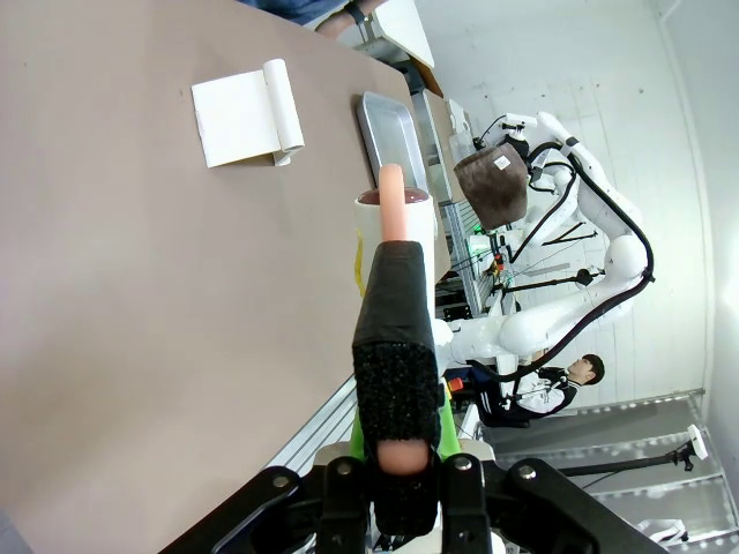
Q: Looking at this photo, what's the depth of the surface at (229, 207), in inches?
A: I'd say 18.1 inches.
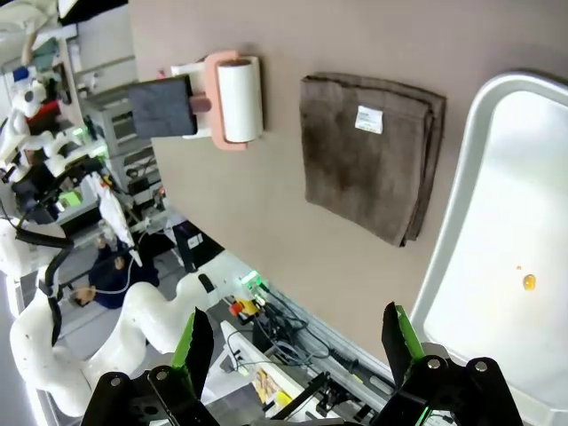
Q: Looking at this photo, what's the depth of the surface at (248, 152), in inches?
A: I'd say 20.0 inches.
